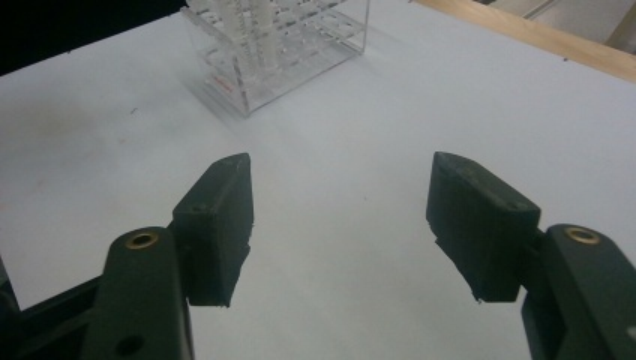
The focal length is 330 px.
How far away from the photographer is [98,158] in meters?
0.271

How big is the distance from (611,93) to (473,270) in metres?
0.342

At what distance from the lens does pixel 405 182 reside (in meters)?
0.249

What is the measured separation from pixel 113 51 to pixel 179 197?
0.242 meters

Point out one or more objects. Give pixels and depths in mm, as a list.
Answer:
- table (360, 135): 280 mm

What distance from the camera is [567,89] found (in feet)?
1.019

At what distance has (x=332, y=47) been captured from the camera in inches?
14.03

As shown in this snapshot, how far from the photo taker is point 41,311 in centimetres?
6.0

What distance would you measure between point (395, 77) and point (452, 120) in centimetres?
7.7

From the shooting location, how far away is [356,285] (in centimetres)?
20.1

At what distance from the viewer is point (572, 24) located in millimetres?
1704

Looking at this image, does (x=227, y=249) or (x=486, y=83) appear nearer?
(x=227, y=249)

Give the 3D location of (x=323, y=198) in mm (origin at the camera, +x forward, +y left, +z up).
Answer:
(242, -4, -14)

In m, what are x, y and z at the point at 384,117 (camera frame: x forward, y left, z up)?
(0.294, -0.060, 0.056)

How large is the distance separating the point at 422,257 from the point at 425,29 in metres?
0.295

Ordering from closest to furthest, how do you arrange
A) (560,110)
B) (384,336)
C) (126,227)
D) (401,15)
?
(384,336)
(126,227)
(560,110)
(401,15)

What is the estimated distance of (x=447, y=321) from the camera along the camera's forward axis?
0.187 m

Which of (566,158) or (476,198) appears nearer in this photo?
(476,198)
